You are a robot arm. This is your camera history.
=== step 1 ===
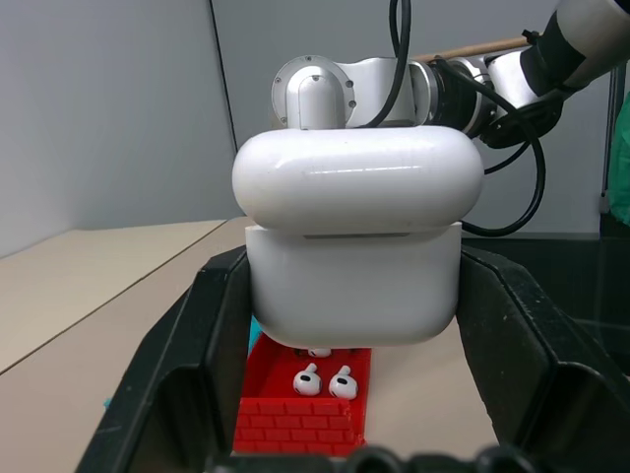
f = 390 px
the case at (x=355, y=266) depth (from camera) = 0.087 metres.
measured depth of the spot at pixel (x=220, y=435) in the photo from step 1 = 0.067 metres.
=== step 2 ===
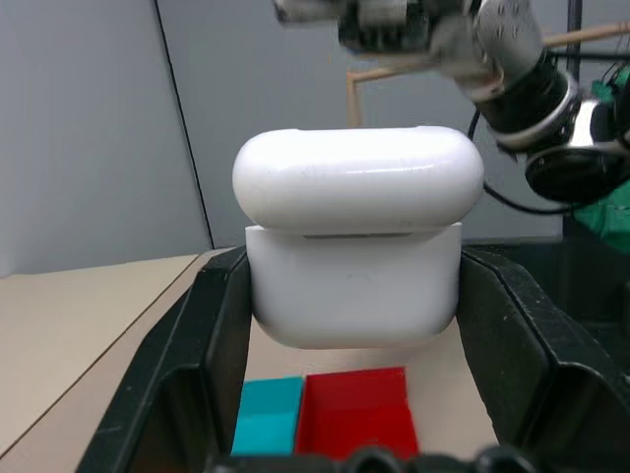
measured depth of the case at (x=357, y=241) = 0.084 metres.
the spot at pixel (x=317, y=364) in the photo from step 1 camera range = 0.273 metres.
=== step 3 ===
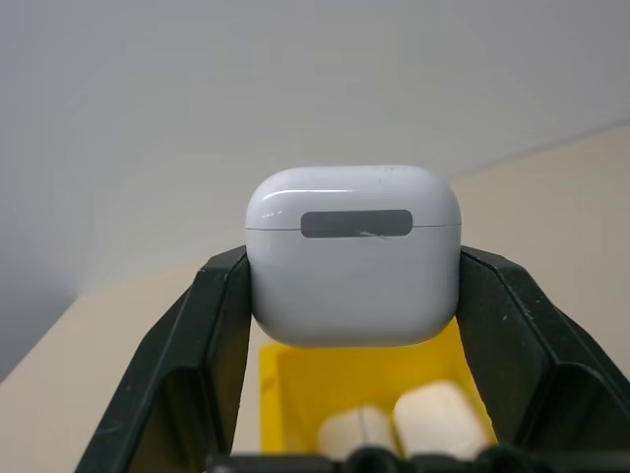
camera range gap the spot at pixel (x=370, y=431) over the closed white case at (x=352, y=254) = 0.131 metres.
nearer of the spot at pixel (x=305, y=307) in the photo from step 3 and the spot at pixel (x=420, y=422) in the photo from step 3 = The spot at pixel (x=305, y=307) in the photo from step 3.
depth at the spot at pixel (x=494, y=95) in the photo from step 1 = 0.297 metres.
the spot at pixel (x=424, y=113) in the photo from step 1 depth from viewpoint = 0.301 metres.
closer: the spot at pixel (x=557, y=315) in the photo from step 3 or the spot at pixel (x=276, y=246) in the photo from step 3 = The spot at pixel (x=557, y=315) in the photo from step 3.
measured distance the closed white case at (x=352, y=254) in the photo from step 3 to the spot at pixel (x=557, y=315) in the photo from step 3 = 0.040 metres.
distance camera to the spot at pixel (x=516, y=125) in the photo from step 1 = 0.313 metres.
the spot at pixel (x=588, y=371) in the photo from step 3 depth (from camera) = 0.058 metres.
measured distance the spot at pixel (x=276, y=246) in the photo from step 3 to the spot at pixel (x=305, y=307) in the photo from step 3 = 0.015 metres.
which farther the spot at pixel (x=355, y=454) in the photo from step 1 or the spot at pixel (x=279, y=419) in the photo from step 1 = The spot at pixel (x=279, y=419) in the photo from step 1.
